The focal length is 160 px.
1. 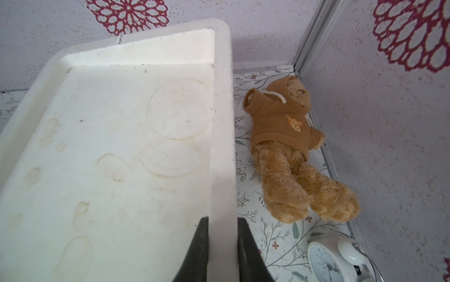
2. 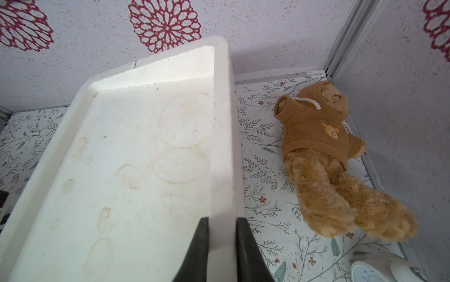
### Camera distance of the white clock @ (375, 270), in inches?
8.8

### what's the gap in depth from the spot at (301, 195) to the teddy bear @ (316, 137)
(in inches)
1.7

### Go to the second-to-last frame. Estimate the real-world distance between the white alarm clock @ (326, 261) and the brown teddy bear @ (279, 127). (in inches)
8.7

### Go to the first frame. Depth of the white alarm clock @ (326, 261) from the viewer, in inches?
10.1

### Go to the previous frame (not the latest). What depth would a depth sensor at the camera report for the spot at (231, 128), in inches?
4.0

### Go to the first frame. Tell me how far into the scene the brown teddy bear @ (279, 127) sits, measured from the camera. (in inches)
12.1

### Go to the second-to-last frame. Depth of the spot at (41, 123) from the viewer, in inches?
6.0

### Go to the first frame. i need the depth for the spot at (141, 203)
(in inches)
4.5

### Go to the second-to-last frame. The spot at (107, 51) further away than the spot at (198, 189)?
Yes

